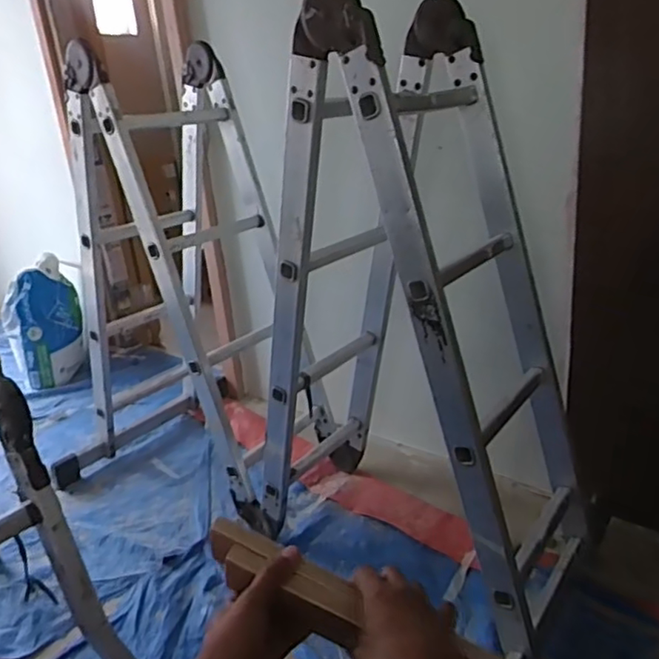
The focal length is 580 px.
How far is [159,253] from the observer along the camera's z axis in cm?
128.3

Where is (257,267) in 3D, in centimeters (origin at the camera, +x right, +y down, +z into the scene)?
(-22.4, -19.3, 181.0)

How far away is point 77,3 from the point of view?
2.19m

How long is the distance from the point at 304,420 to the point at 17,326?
4.535 feet

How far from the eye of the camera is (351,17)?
2.586 feet

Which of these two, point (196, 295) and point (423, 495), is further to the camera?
point (196, 295)

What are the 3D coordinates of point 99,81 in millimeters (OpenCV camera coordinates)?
(-486, -526, 1223)

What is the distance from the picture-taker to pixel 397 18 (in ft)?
5.03

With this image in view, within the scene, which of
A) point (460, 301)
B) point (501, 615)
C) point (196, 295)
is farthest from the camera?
point (196, 295)

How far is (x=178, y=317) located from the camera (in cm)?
132.3

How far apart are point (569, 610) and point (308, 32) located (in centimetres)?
106.9

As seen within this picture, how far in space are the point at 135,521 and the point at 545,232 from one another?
1224 millimetres

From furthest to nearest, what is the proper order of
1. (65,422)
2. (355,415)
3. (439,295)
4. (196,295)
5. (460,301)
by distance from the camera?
(65,422) > (196,295) > (355,415) > (460,301) > (439,295)

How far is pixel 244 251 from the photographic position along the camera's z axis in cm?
182.8

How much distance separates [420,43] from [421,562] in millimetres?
1060

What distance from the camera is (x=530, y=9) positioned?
125.0cm

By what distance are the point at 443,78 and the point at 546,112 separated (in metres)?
0.28

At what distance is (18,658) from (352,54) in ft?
4.21

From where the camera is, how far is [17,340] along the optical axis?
2.29 meters

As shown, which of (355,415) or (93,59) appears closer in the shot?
(93,59)

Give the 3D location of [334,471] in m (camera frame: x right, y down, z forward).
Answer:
(0.014, 0.381, 1.585)

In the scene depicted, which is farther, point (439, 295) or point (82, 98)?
point (82, 98)

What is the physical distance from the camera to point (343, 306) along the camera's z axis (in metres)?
1.42
